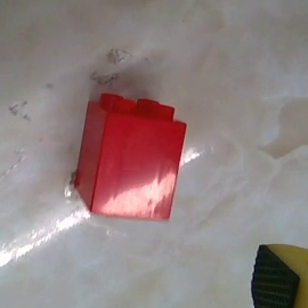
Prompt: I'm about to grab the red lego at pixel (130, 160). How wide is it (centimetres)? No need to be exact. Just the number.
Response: 4

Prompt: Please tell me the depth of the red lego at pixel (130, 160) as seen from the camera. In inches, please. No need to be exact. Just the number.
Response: 6

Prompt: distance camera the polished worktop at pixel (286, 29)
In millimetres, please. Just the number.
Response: 206

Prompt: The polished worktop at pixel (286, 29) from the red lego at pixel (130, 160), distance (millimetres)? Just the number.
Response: 103

